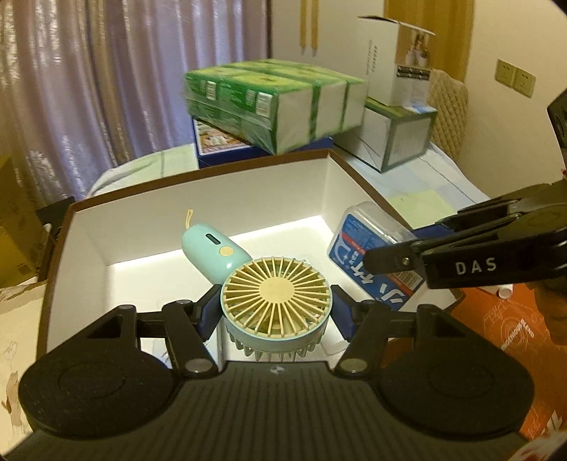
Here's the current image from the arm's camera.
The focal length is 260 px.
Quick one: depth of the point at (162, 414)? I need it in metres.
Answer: about 0.041 m
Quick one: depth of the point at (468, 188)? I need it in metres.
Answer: about 0.486 m
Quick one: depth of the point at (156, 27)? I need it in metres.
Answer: about 0.907 m
